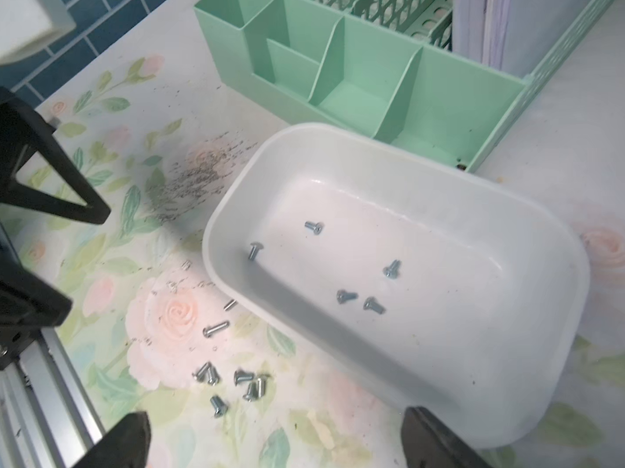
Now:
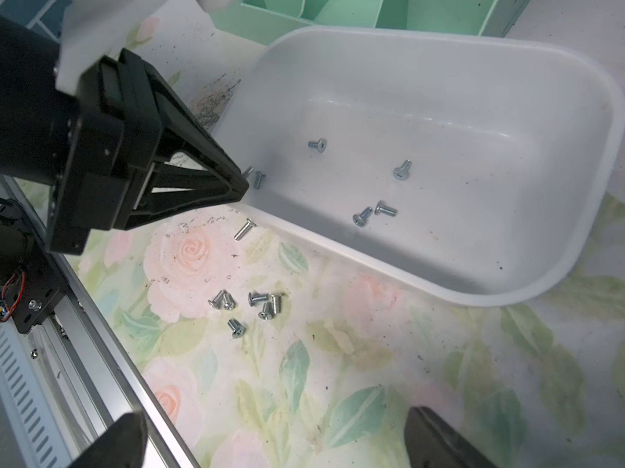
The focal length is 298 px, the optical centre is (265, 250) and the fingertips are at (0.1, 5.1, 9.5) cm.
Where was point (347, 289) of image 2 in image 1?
[332, 381]
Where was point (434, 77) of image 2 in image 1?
[428, 192]
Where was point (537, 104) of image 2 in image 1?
[515, 239]
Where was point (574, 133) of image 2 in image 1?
[545, 275]
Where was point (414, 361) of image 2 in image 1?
[391, 465]
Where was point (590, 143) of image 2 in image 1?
[558, 293]
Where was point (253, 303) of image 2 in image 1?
[238, 381]
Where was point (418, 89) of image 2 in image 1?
[413, 197]
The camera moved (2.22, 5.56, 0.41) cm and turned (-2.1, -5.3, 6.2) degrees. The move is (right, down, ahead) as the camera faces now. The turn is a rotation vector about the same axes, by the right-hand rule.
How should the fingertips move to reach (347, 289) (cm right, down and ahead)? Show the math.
In image 1: (332, 381)
Lens distortion: small, but non-square pixels can throw off triangulation
Depth by eye ≈ 24.1 cm
Right of the camera ≈ 6.6 cm
Down from the camera ≈ 2.9 cm
Offset = (right, down, depth) − fingertips = (6.6, 2.9, 24.1) − (0.1, 5.1, 9.5) = (6.5, -2.2, 14.6) cm
Between the fingers? no
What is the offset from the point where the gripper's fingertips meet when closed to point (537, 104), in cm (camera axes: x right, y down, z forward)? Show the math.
In image 1: (515, 239)
Lens distortion: small, but non-square pixels can throw off triangulation
Depth by eye ≈ 20.4 cm
Right of the camera ≈ 18.7 cm
Down from the camera ≈ -9.4 cm
Offset = (right, down, depth) − fingertips = (18.7, -9.4, 20.4) − (0.1, 5.1, 9.5) = (18.6, -14.5, 10.9) cm
Between the fingers? no
